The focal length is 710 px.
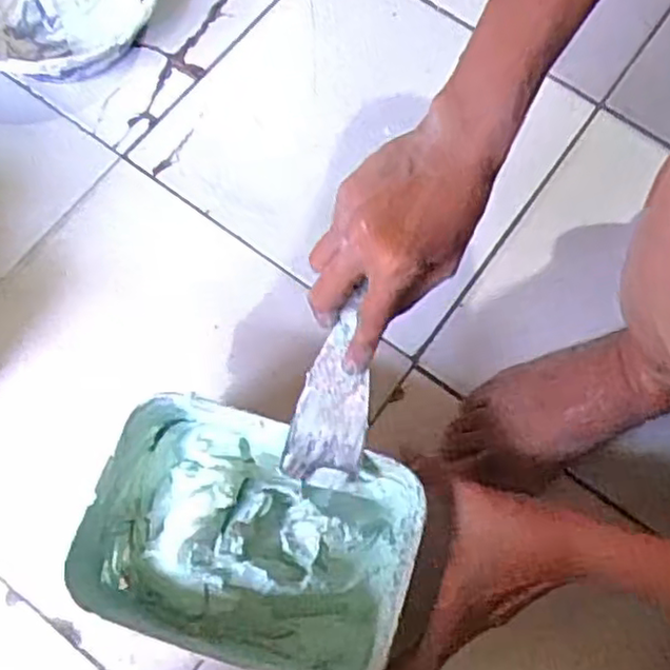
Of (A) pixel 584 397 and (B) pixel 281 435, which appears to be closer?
(B) pixel 281 435

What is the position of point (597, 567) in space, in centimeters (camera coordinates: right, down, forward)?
(14.7, 13.0, 40.6)

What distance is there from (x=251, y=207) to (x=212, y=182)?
40mm

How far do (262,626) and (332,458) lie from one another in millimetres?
120

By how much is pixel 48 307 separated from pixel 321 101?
0.297 metres

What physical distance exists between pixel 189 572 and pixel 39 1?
519 mm

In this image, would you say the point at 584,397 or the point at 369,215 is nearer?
the point at 369,215

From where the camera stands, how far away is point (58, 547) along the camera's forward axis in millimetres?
499

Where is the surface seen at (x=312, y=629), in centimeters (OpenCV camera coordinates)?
(-1.5, 19.1, 46.5)

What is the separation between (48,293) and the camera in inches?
21.94

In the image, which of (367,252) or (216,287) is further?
(216,287)

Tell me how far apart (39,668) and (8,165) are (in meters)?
0.392

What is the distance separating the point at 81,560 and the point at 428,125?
319mm

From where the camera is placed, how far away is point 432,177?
0.378 m

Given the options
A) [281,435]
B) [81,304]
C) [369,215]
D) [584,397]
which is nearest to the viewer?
[369,215]

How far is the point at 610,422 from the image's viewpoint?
493 mm

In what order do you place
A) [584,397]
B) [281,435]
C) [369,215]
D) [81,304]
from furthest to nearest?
[81,304] > [584,397] > [281,435] > [369,215]

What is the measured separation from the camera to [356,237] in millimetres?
378

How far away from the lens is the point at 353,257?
38.3 centimetres

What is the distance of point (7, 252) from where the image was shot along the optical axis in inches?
22.60

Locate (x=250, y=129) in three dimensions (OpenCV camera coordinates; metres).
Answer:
(-0.075, -0.182, 0.616)

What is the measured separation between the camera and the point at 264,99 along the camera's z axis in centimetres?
62.2

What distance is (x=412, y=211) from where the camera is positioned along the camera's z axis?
37.3cm
